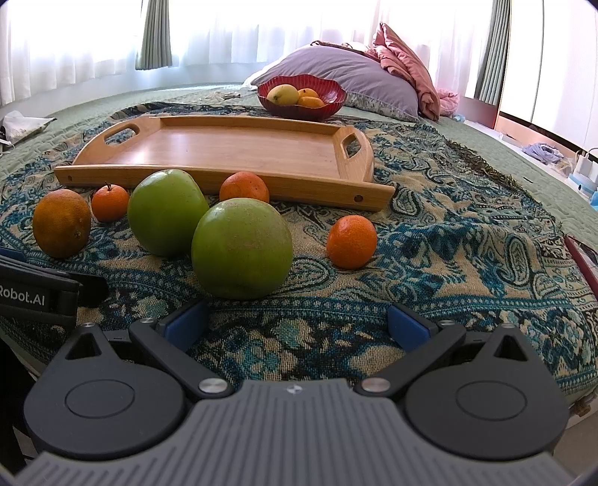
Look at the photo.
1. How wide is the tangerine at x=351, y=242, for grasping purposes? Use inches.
Something like 1.3 inches.
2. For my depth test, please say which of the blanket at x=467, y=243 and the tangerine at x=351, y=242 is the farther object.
I'd go with the blanket.
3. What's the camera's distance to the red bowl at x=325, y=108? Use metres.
About 0.571 metres from the camera.
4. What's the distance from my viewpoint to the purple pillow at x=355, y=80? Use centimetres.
Depth: 87.2 centimetres.
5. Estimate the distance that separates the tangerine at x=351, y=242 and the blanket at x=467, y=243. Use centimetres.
Roughly 10.6 centimetres in a straight line.
